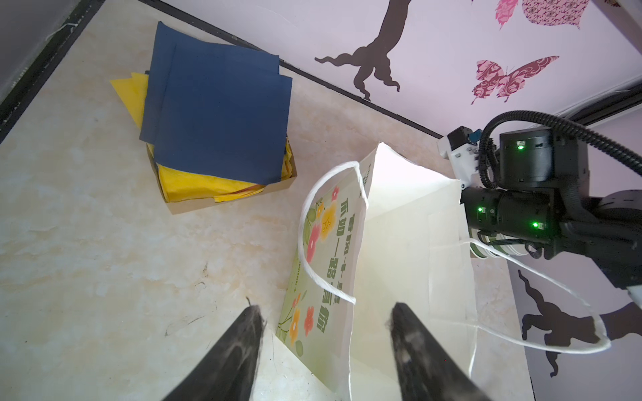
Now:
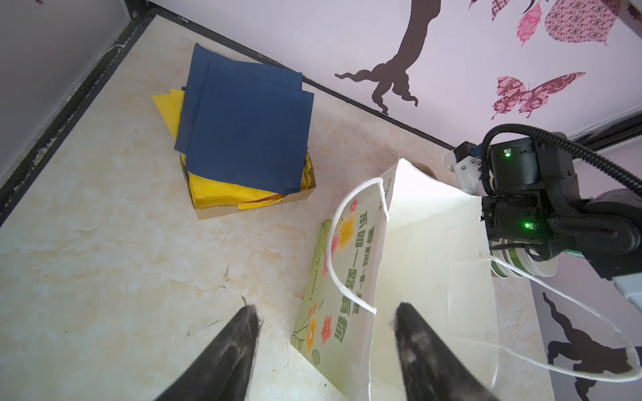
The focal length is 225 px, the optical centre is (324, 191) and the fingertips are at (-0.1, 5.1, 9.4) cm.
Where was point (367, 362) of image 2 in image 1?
[347, 353]
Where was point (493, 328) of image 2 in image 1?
[472, 310]
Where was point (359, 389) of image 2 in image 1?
[340, 380]
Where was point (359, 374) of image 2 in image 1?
[339, 365]
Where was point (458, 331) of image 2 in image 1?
[439, 314]
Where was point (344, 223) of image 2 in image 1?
[326, 212]
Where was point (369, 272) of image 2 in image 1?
[349, 261]
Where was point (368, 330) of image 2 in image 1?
[348, 320]
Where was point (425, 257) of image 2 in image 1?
[407, 243]
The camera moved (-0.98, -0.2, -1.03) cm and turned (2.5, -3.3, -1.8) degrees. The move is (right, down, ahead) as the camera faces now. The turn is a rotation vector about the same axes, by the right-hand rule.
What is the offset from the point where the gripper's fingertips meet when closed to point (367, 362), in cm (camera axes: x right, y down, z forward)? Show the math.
In image 1: (347, 353)
Lens distortion: small
Without the rotation = (347, 353) rotated by (-2.5, 3.3, 1.8) degrees = (356, 371)
Disparity in x = 356 - 367 = -11 px
Pixels from centre = 356 - 324 = 32 px
Depth = (focal length * move right - pixels from centre * move ahead) / disparity = (225 * (-0.98) - 32 * (-1.03)) / (-11) = (-220.5 - (-32.96)) / (-11) = -187.54 / (-11) = 17.0 cm
Right of the camera ≈ 3.3 cm
Down from the camera ≈ 12.2 cm
From the fingertips = (right, down, depth) - fingertips = (3.3, 12.2, 17.0) - (-0.1, 5.1, 9.4) = (3.4, 7.1, 7.6) cm
Between the fingers? no
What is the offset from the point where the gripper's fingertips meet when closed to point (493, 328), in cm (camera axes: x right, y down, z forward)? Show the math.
In image 1: (472, 310)
Lens distortion: small
Without the rotation = (472, 310) rotated by (-2.5, 3.3, 1.8) degrees = (491, 333)
Disparity in y = 333 - 328 = 5 px, too small to triangulate
Estimated depth ≈ 20.8 cm
Right of the camera ≈ 15.7 cm
Down from the camera ≈ 12.0 cm
From the fingertips = (right, down, depth) - fingertips = (15.7, 12.0, 20.8) - (-0.1, 5.1, 9.4) = (15.8, 6.9, 11.4) cm
Between the fingers? no
